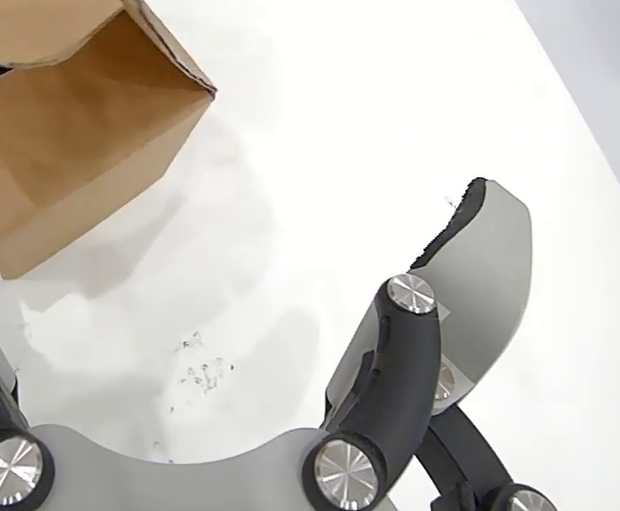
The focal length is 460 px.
the surface at [548, 151] to the surface at [540, 3] dist: 160.8 cm.
measured depth of the surface at [574, 408]: 29.7 cm.
the surface at [409, 296] distance to camera: 8.6 cm.
camera-to-surface at [307, 190] distance: 24.1 cm.
